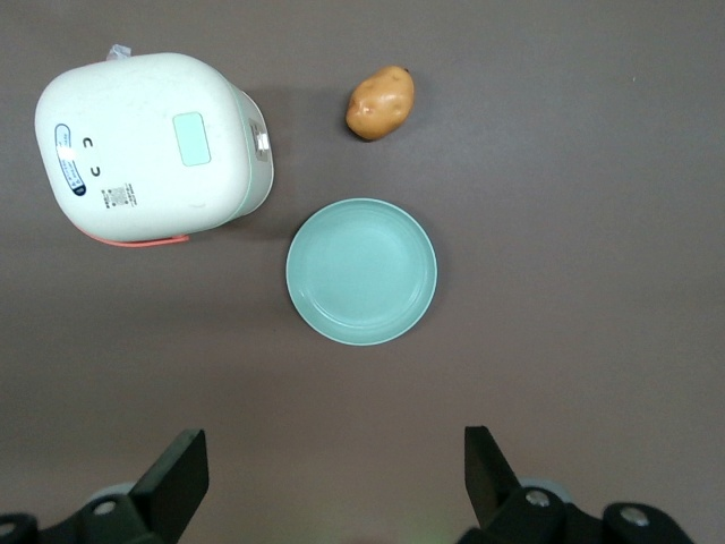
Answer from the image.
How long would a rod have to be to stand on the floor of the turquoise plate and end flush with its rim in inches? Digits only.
0.5
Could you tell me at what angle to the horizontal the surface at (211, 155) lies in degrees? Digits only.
18
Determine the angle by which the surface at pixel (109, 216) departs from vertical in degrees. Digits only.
71
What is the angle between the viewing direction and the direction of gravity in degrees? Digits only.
12
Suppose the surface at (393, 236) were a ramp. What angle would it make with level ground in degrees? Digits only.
9
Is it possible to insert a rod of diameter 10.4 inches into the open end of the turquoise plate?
No.
